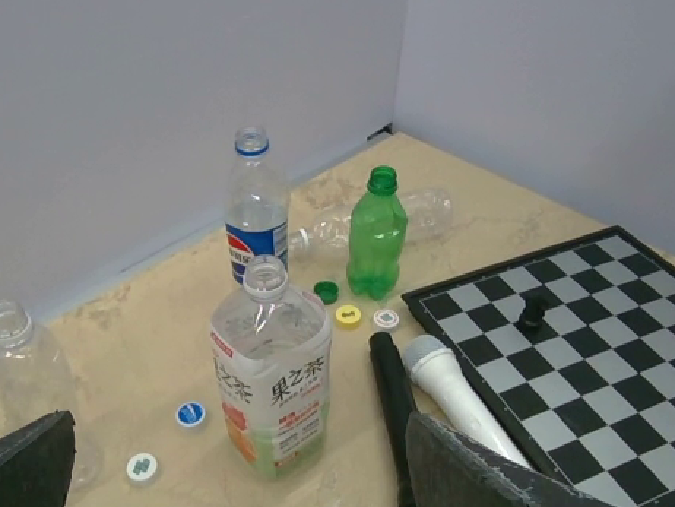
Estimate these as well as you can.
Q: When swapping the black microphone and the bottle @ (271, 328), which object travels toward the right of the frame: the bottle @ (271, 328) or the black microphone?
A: the bottle
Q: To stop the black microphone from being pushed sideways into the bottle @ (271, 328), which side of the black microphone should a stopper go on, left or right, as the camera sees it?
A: left
